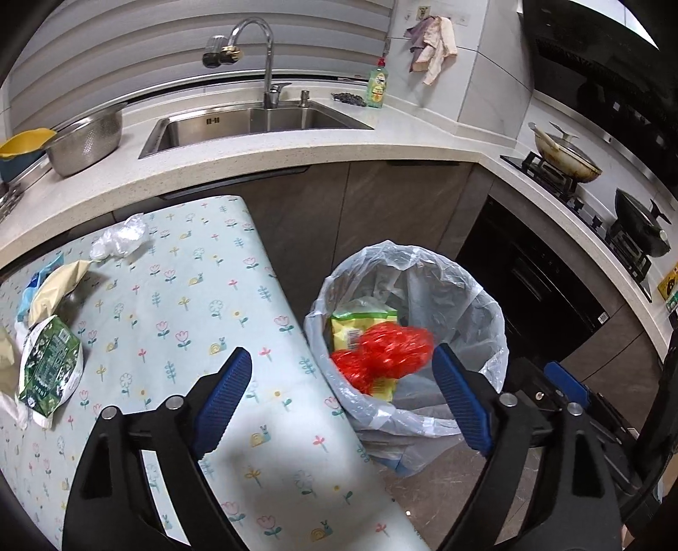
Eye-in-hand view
The estimated depth of point (344,492) from the camera is 0.156 metres.
distance from point (344,492) to point (209,182) is roughly 0.486 metres
When point (369,181) and point (522,302) are compared by camera distance, the farther is point (522,302).
As the crow flies, point (391,163) to point (369,181) is 0.073 metres.
The vector from point (342,135) to point (239,429) has a length of 0.568 metres.
The depth of point (342,135) is 0.527 metres.
